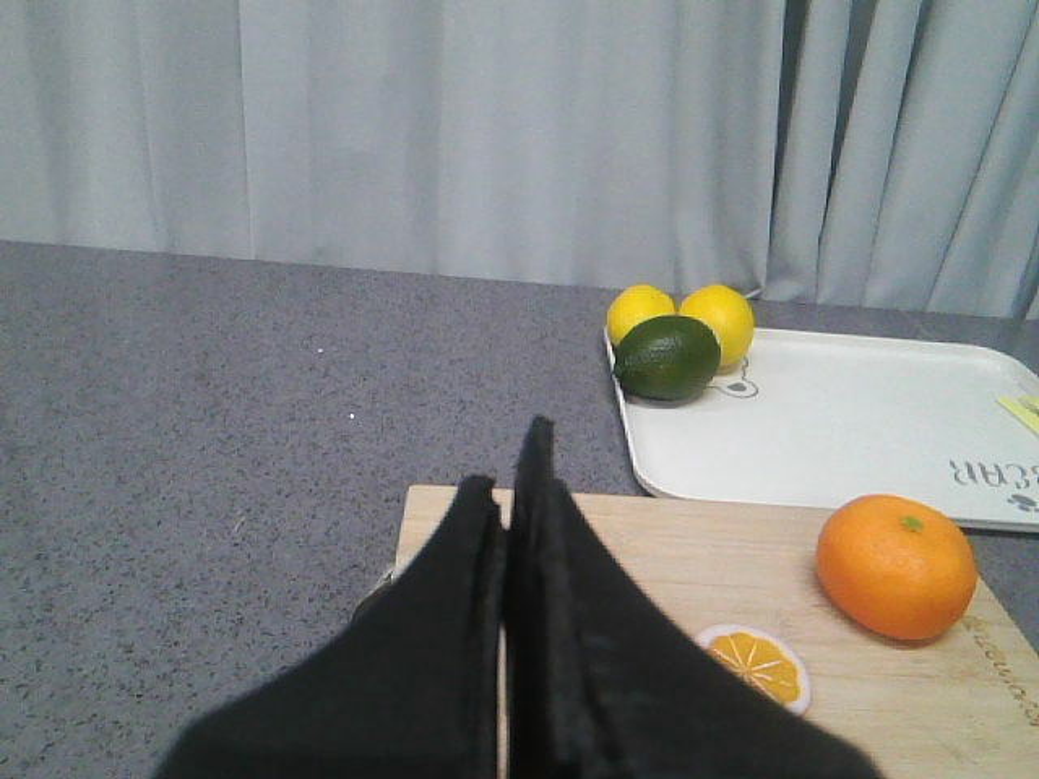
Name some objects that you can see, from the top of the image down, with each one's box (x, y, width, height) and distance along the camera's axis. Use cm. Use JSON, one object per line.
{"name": "yellow lemon", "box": [607, 284, 70, 62], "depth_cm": 66.5}
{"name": "yellow lemon", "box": [679, 284, 76, 86], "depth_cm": 64.8}
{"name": "dark green avocado", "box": [614, 315, 107, 86], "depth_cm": 59.2}
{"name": "white tray", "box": [614, 328, 425, 204], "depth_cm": 62.2}
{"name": "wooden cutting board", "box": [396, 485, 643, 294], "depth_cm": 37.6}
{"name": "orange fruit", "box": [815, 495, 164, 144], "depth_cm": 38.9}
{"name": "orange fruit", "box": [695, 625, 115, 89], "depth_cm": 38.4}

